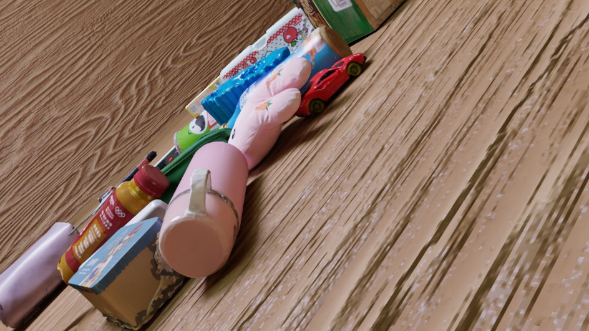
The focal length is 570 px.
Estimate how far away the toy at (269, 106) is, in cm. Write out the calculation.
Edge pixels: (303, 57), (241, 152)
Physical span across the view ≈ 13.0 cm
Span in pixels = √((303 − 241)² + (152 − 57)²) = 113 px
Depth = focal length × physical span ÷ span in pixels = 570 × 13.0 ÷ 113 = 65.6 cm
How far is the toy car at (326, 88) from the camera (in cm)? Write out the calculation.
Edge pixels: (296, 115), (359, 52)
Physical span across the view ≈ 10.5 cm
Span in pixels = √((359 − 296)² + (115 − 52)²) = 89 px
Depth = focal length × physical span ÷ span in pixels = 570 × 10.5 ÷ 89 = 67.2 cm
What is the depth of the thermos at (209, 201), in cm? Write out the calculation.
Edge pixels: (228, 143), (184, 276)
Physical span across the view ≈ 13.0 cm
Span in pixels = √((228 − 184)² + (276 − 143)²) = 140 px
Depth = focal length × physical span ÷ span in pixels = 570 × 13.0 ÷ 140 = 52.9 cm
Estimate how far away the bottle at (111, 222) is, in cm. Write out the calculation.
Edge pixels: (57, 268), (161, 171)
Physical span across the view ≈ 17.6 cm
Span in pixels = √((161 − 57)² + (268 − 171)²) = 142 px
Depth = focal length × physical span ÷ span in pixels = 570 × 17.6 ÷ 142 = 70.6 cm
